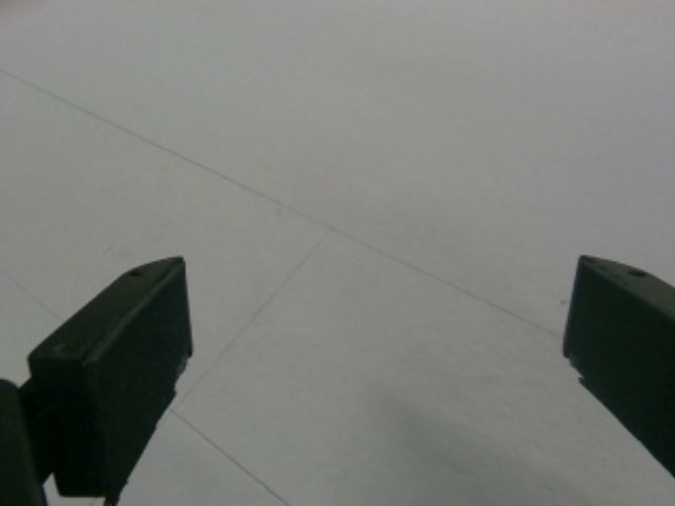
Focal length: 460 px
Query: Looking at this photo, is the spot at column 395, row 388 farther from the camera than the spot at column 640, row 201? Reply YES or NO.
Result: NO
Query: what is distance between the spot at column 640, row 201 and the spot at column 266, row 201
No need to be exact.
Result: It's about 16cm.
Query: Tell me if the spot at column 186, row 163 is nearer to the camera than 10cm. Reply YES or NO.
Result: NO
Query: camera to the spot at column 266, row 201 distance pls
No need to be exact.
Result: Around 21cm.
